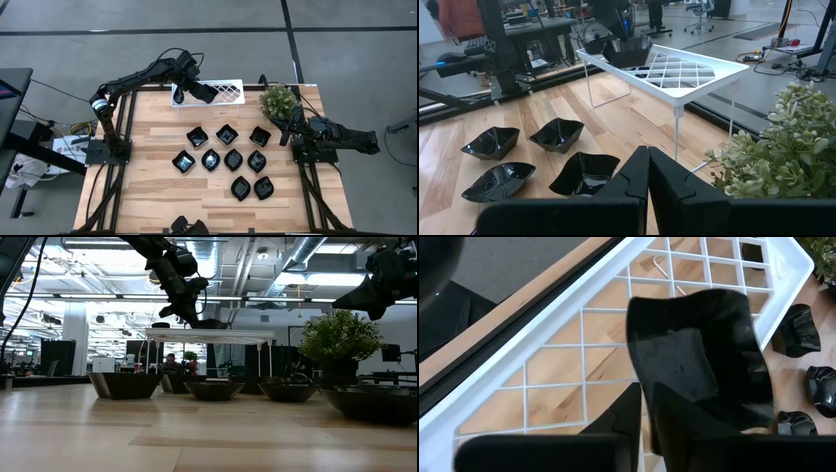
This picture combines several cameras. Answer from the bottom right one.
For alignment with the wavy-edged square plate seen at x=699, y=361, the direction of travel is right.
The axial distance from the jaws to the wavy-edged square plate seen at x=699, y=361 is 1.3 centimeters.
